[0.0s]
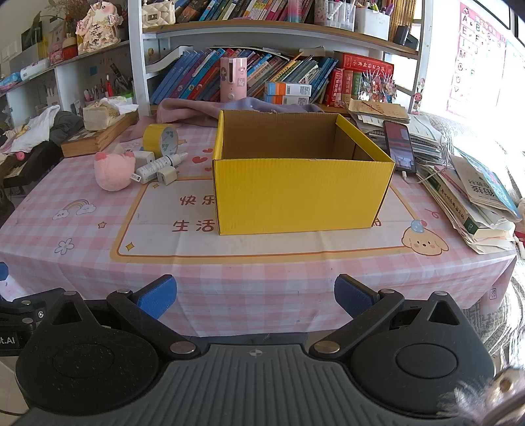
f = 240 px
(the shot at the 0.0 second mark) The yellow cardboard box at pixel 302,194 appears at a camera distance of 306 mm.
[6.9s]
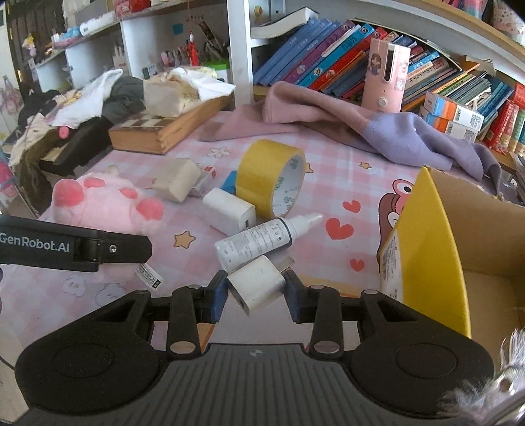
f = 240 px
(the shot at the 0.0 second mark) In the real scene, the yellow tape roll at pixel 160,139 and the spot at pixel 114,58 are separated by 782 mm, point to point.
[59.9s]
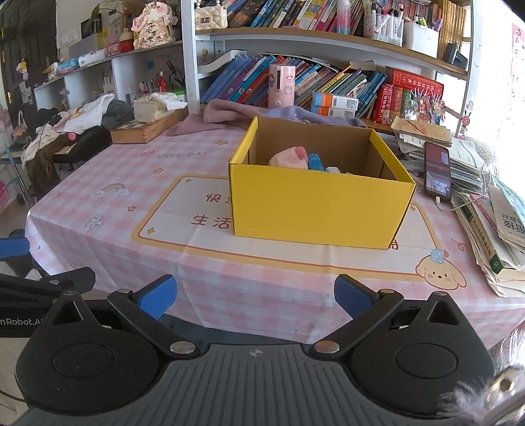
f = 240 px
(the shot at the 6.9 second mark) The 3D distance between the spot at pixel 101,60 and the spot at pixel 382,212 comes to 1217 mm.
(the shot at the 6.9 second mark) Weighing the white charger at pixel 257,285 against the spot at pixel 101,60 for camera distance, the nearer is the white charger at pixel 257,285.
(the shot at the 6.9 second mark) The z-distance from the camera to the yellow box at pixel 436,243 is 124 mm.
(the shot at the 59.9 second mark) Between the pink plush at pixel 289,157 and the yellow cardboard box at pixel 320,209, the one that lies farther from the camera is the pink plush.
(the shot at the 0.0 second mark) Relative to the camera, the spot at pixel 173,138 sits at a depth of 509 mm.
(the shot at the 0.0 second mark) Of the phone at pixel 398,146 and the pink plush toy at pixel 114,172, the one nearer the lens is the pink plush toy.
